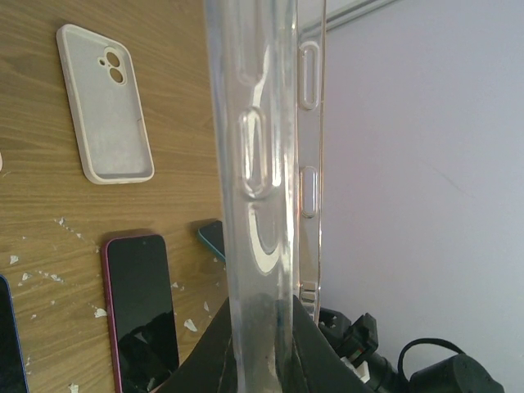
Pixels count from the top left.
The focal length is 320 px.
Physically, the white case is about fifteen centimetres in length.
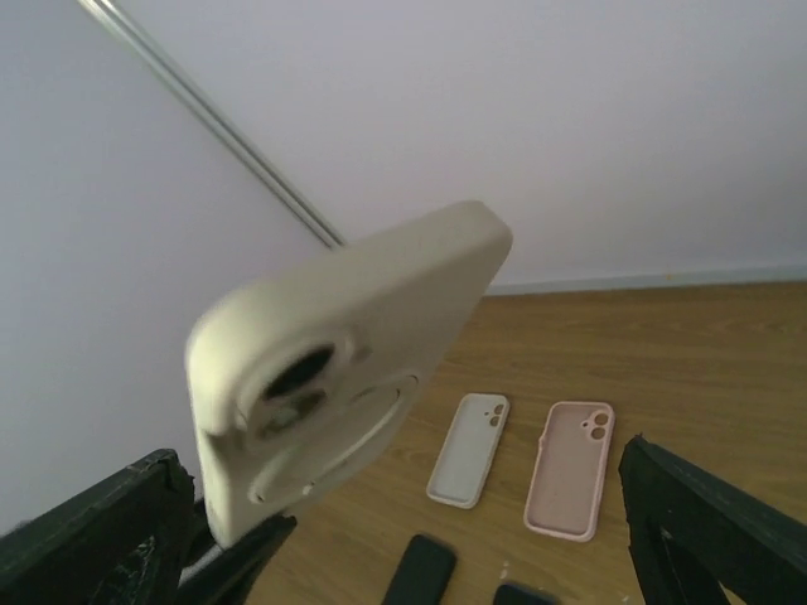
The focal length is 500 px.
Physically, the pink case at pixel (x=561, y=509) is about fifteen centimetres in length.
